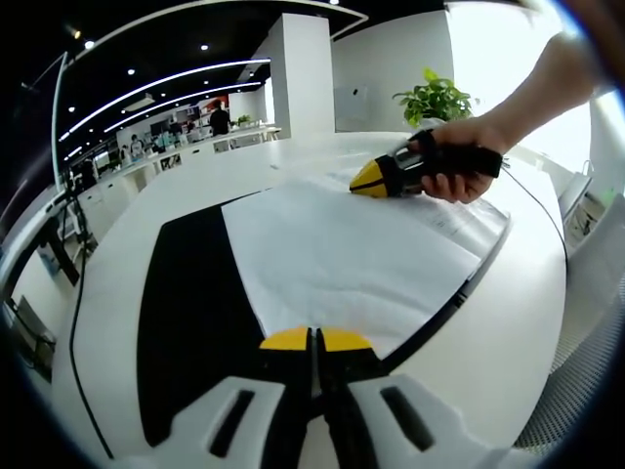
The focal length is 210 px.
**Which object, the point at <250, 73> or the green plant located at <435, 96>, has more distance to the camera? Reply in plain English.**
The point at <250, 73>, I'd say.

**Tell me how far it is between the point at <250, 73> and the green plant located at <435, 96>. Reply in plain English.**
Around 662cm.

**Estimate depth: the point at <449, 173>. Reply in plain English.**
Approximately 21cm.

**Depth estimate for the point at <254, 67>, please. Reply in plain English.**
The camera is 446cm from the point at <254, 67>.

